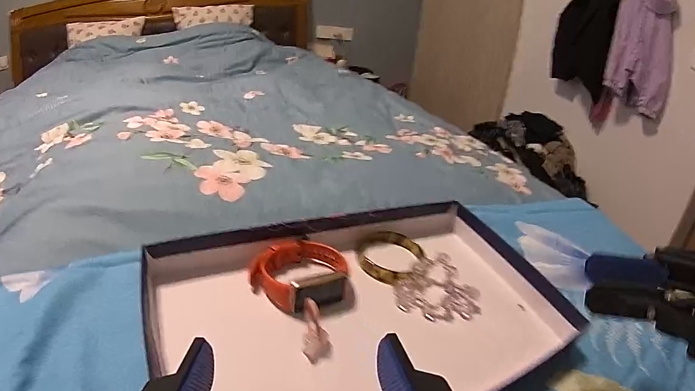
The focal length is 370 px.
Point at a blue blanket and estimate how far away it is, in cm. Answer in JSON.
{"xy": [44, 350], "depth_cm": 19.8}
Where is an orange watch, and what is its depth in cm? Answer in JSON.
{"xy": [326, 288], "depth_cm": 25.3}
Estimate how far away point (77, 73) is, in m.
1.21
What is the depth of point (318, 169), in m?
0.61
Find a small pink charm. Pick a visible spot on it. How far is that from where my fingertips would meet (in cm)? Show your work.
Where the fingertips would meet: pixel (294, 346), depth ≈ 13.1 cm
Small pink charm: pixel (315, 340), depth ≈ 22.5 cm
Forward = object depth − fingertip depth = 22.5 − 13.1 = 9.4 cm
Right of the fingertips ≈ 1.3 cm
Down from the fingertips ≈ 2.1 cm
Distance = √(forward² + right² + down²) = √(9.4² + 1.3² + 2.1²) = 9.7 cm
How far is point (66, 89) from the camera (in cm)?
101.7
